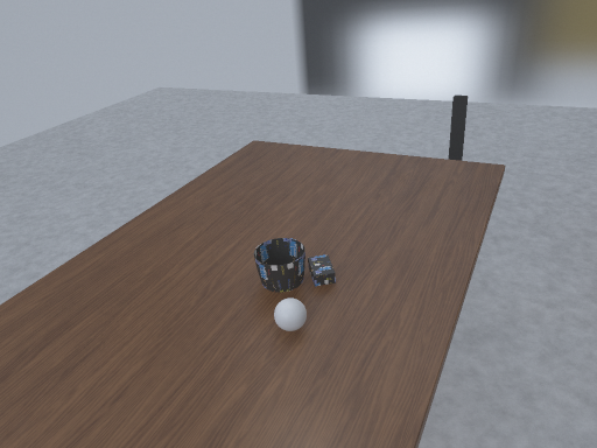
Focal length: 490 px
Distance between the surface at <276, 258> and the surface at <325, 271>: 137 mm
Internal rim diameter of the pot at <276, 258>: 116 mm
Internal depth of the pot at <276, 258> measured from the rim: 77 mm
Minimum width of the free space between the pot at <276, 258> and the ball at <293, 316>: 83 mm
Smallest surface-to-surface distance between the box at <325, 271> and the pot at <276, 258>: 14 mm
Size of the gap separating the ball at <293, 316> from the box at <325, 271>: 111 mm
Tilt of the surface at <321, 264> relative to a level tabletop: 0 degrees
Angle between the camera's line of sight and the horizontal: 29 degrees
